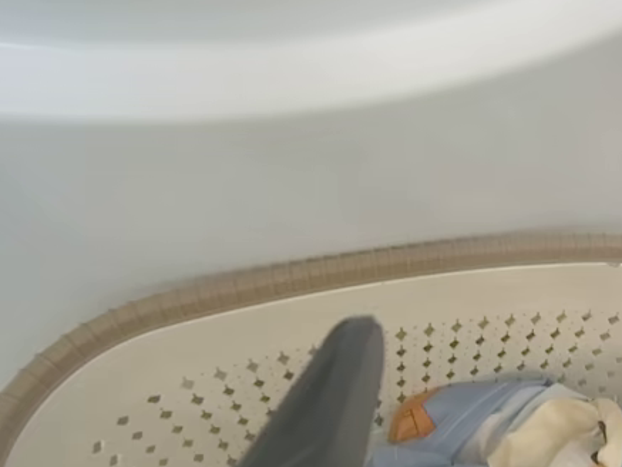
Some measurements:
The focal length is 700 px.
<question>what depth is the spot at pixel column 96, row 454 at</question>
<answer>0.295 meters</answer>
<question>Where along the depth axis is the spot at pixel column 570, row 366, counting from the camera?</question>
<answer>0.337 meters</answer>
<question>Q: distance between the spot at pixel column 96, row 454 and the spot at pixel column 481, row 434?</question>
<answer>0.159 meters</answer>
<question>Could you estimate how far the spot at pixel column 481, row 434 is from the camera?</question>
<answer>0.323 meters</answer>
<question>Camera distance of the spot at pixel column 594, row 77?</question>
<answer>0.213 meters</answer>
